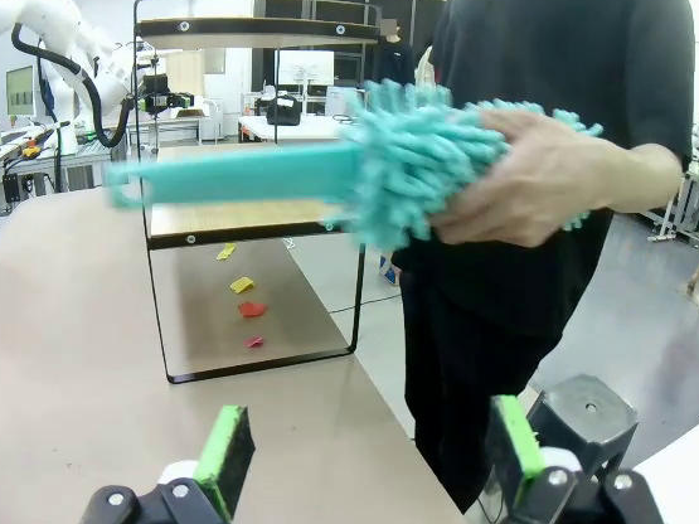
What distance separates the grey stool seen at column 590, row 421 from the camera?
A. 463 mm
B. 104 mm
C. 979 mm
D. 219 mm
C
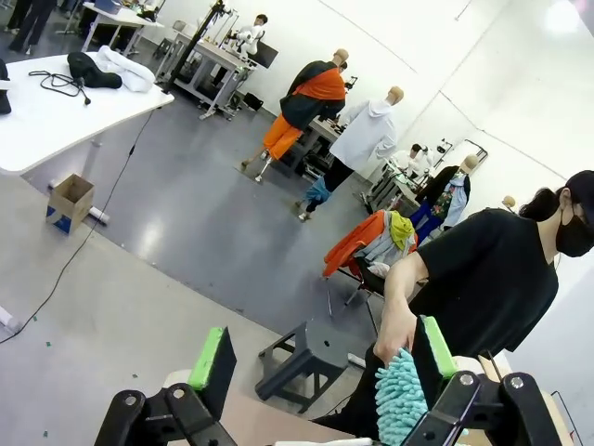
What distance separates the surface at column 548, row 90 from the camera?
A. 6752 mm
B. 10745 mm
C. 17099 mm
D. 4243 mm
D
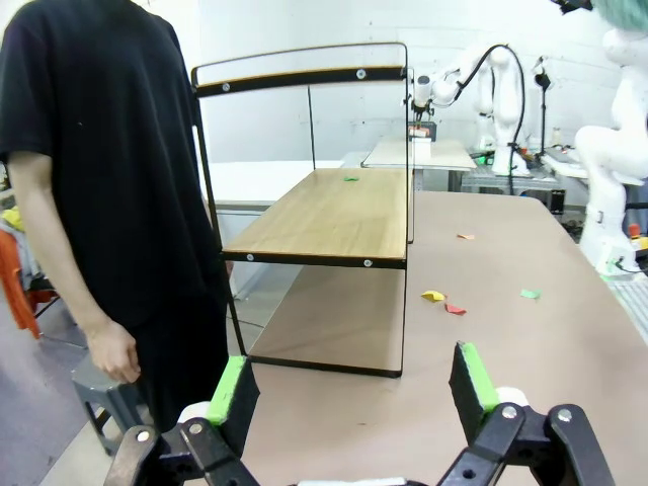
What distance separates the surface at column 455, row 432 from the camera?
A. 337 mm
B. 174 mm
A
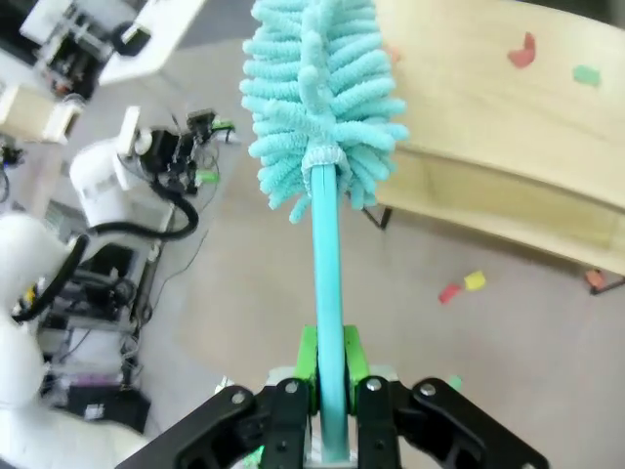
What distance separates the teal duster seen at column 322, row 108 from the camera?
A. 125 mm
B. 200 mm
A
